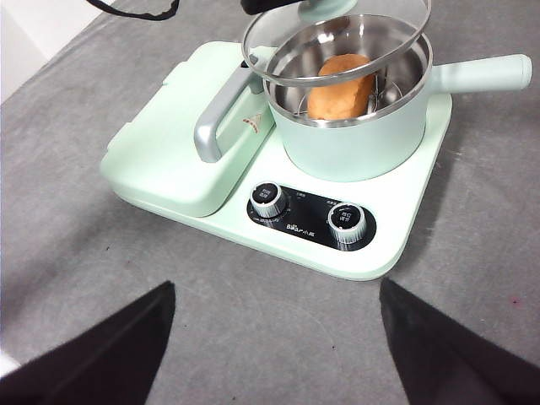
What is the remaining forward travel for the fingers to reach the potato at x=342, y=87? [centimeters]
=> Approximately 26 centimeters.
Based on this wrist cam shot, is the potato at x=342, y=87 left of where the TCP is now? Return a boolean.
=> false
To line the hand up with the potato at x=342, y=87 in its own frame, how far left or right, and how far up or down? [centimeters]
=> Right: 6 centimeters, then up: 4 centimeters.
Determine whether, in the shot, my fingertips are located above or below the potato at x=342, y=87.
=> Below.
